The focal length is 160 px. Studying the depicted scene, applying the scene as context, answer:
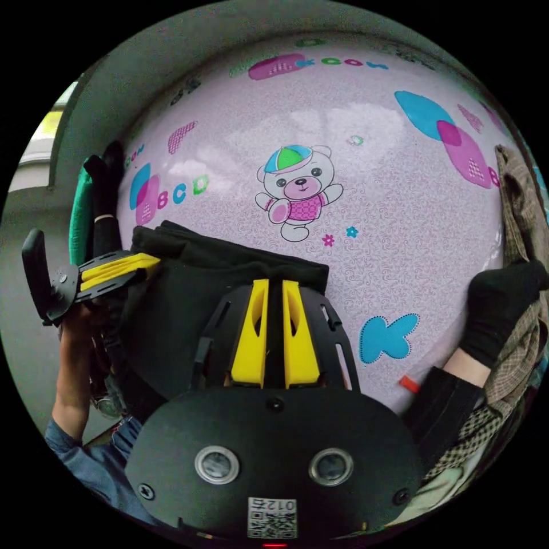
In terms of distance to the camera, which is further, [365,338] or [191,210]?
[191,210]

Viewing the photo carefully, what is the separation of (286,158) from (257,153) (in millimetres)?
49

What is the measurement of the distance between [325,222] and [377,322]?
143mm

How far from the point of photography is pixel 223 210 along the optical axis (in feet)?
0.726

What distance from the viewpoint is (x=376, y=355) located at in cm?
18.3

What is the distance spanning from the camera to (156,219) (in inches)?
10.86

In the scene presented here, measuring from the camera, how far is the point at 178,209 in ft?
0.825

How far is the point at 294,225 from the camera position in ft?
0.636

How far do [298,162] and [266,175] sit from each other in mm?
46

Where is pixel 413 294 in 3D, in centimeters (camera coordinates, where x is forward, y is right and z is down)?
(15.8, 17.4, 1.9)

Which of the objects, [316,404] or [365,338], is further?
[365,338]

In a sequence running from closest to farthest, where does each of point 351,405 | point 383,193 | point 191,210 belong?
point 351,405 → point 383,193 → point 191,210

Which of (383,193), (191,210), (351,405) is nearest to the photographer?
(351,405)

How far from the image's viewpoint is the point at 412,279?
15.6 cm

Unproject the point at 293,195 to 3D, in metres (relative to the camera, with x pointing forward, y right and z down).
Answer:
(0.187, 0.022, -0.106)

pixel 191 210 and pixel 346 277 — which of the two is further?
pixel 191 210

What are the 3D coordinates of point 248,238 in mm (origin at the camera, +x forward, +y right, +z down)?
(215, -38, -57)

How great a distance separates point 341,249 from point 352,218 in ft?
0.131

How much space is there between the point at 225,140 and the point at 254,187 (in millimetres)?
122

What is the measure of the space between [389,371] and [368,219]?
0.216 meters

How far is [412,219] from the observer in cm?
14.5

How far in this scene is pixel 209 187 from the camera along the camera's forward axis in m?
0.225

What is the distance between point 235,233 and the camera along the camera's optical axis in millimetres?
220
